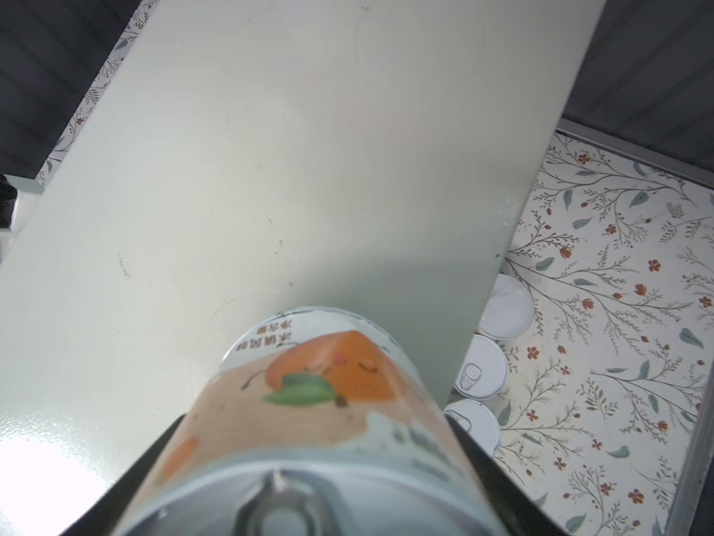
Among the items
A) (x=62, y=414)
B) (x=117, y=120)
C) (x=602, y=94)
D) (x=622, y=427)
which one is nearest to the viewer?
(x=62, y=414)

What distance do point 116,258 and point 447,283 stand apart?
0.150m

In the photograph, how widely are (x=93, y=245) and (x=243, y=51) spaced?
11.8 centimetres

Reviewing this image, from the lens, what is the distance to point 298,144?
138 millimetres

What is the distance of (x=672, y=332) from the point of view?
19.13 inches

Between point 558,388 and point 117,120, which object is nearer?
point 117,120

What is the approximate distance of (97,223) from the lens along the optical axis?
0.426 feet

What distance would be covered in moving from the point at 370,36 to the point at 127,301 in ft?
0.544

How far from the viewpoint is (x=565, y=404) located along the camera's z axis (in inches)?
18.34

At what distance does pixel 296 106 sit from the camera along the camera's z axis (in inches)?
5.56

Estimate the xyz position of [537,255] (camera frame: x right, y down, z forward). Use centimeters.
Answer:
(26.9, -1.9, 49.9)

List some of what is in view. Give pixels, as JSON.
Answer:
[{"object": "orange-labelled can", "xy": [321, 403]}]

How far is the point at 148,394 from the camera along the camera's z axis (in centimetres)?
12.0

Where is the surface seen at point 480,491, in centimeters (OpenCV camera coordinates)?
(2.4, 4.2, 6.6)

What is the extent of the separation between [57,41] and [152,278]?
71.8 cm

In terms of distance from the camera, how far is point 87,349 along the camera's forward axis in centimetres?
12.2

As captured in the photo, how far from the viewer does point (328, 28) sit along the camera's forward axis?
148mm

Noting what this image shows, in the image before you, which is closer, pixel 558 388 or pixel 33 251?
pixel 33 251
